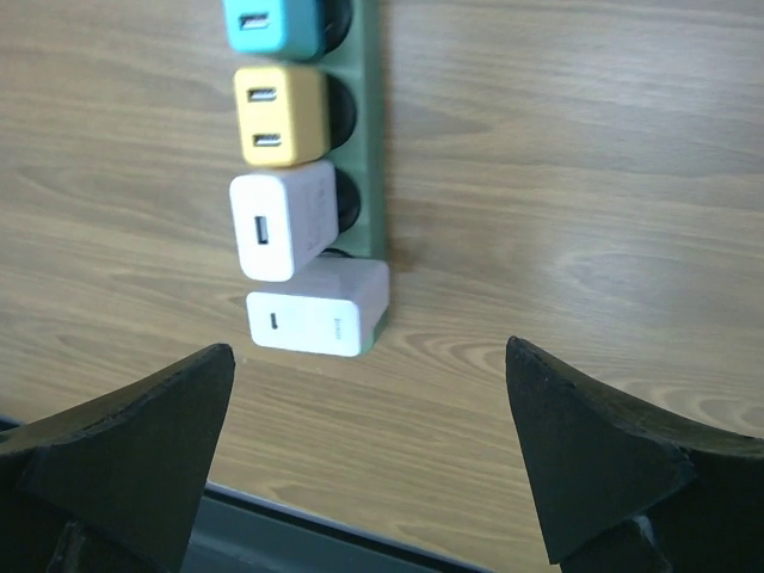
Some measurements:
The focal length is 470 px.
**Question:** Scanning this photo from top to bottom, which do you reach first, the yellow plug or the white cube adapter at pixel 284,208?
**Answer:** The yellow plug

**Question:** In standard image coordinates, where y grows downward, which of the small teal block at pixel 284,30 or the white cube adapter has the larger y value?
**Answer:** The white cube adapter

